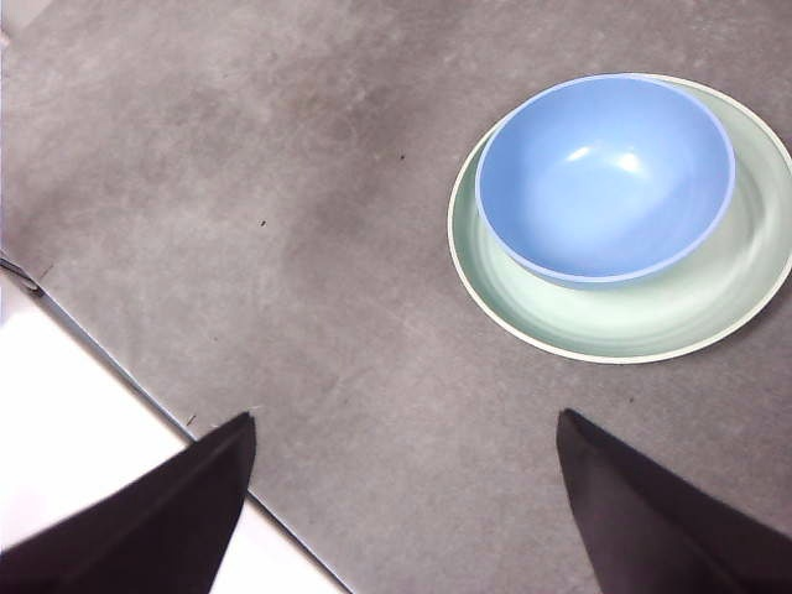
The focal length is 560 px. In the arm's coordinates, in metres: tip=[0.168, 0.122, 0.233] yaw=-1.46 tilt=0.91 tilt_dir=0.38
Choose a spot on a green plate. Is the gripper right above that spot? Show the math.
Green plate: pixel (666, 316)
Spot straight below the gripper: (532, 528)
Gap right in the image ≈ 0.089 m
Gap up in the image ≈ 0.111 m
Image right, in the arm's axes = (cos(yaw), sin(yaw)) = (cos(-1.46), sin(-1.46)) = (0.111, -0.994)
Image up, in the arm's axes = (-sin(yaw), cos(yaw)) = (0.994, 0.111)
Move = gap right × image right + gap up × image up = 0.089 × (0.111, -0.994) + 0.111 × (0.994, 0.111) = (0.120, -0.076) m
Goal = tip + move = (0.168, 0.122) + (0.120, -0.076) = (0.288, 0.046) m
Distance to move = √(0.120² + (-0.076)²) = 0.142 m
Lined up (within 0.02 m)? 0.142 ≥ 0.02, so no
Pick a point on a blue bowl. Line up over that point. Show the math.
Blue bowl: pixel (606, 176)
Spot straight below the gripper: (532, 528)
Gap right in the image ≈ 0.072 m
Gap up in the image ≈ 0.216 m
Image right, in the arm's axes = (cos(yaw), sin(yaw)) = (cos(-1.46), sin(-1.46)) = (0.111, -0.994)
Image up, in the arm's axes = (-sin(yaw), cos(yaw)) = (0.994, 0.111)
Move = gap right × image right + gap up × image up = 0.072 × (0.111, -0.994) + 0.216 × (0.994, 0.111) = (0.223, -0.048) m
Goal = tip + move = (0.168, 0.122) + (0.223, -0.048) = (0.391, 0.074) m
Distance to move = √(0.223² + (-0.048)²) = 0.228 m
Lined up before the move (within 0.02 m)? 0.228 ≥ 0.02, so no
